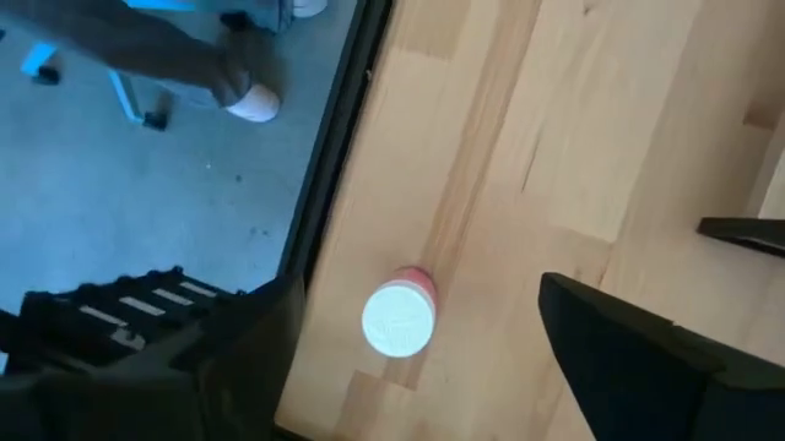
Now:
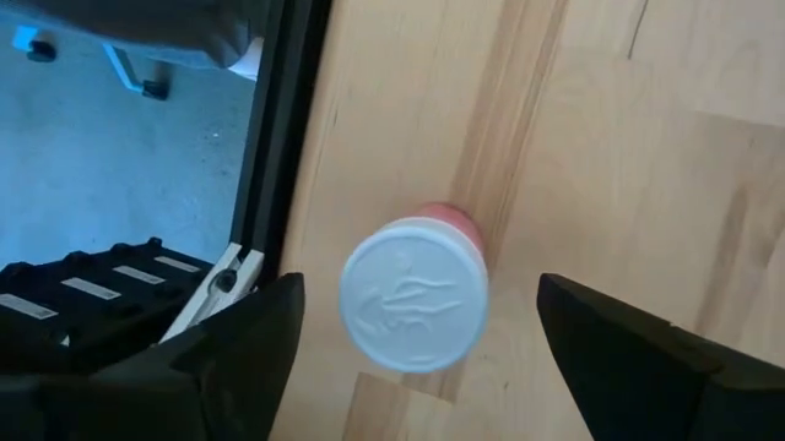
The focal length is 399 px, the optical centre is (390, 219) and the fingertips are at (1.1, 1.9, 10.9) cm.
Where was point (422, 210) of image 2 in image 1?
[403, 270]
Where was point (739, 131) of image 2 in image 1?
[577, 237]
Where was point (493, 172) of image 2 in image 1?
[446, 249]
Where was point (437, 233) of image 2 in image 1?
[414, 291]
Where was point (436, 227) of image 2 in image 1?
[412, 287]
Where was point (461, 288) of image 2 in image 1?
[422, 318]
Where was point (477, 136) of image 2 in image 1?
[439, 221]
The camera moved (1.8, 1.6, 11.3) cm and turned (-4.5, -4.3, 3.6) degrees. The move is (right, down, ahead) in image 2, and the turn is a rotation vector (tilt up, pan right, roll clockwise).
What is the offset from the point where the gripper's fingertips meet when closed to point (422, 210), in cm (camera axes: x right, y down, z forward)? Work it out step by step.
In image 1: (403, 270)
Lens distortion: small
Without the rotation = (403, 270) rotated by (4.5, 4.3, -3.6) degrees = (435, 237)
Shift in y = 237 - 210 = 27 px
Pixels from centre = 237 - 219 = 18 px
Depth = (focal length · move down - pixels from centre · move ahead) / shift = (399 · 1.6 - 18 · 11.3) / 27 = (638.4 - 203.4) / 27 = 435 / 27 = 16.1 cm
Right of the camera = (x - centre x) · depth / focal length = (422 - 390) · 16.1 / 399 = 1.3 cm
Down from the camera = (y - centre y) · depth / focal length = (210 - 219) · 16.1 / 399 = -0.4 cm
Offset = (right, down, depth) - fingertips = (1.3, -0.4, 16.1) - (1.1, 1.9, 10.9) = (0.2, -2.3, 5.2) cm
Between the fingers? no
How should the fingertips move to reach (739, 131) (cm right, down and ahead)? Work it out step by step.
In image 1: (577, 237)
Lens distortion: small
Without the rotation = (577, 237) rotated by (4.5, 4.3, -3.6) degrees = (615, 193)
Shift in x = 615 - 739 = -124 px
Pixels from centre = 615 - 390 = 225 px
Depth = (focal length · move right - pixels from centre · move ahead) / shift = (399 · 1.8 - 225 · 11.3) / (-124) = (718.2 - 2542.5) / (-124) = -1824.3 / (-124) = 14.7 cm
Right of the camera ≈ 13.0 cm
Down from the camera ≈ -3.3 cm
Offset = (right, down, depth) - fingertips = (13.0, -3.3, 14.7) - (1.1, 1.9, 10.9) = (11.9, -5.2, 3.8) cm
Between the fingers? no
